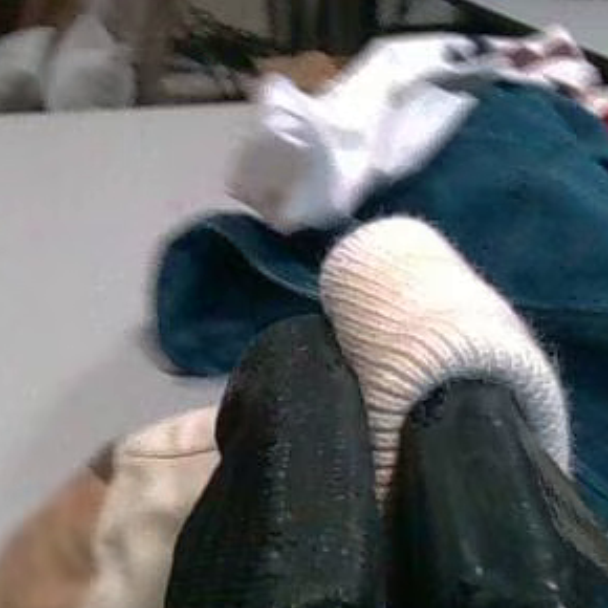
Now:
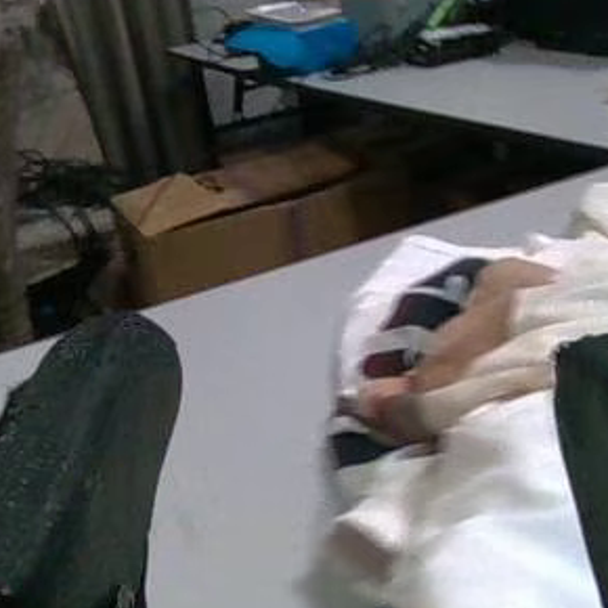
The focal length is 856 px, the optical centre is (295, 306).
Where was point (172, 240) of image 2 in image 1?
hidden
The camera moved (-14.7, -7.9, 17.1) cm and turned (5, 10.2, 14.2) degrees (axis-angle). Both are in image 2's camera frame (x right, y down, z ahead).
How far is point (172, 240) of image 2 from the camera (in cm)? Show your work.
Match in image 1: hidden, so can't triangulate
Depth by eye ≈ 127.9 cm
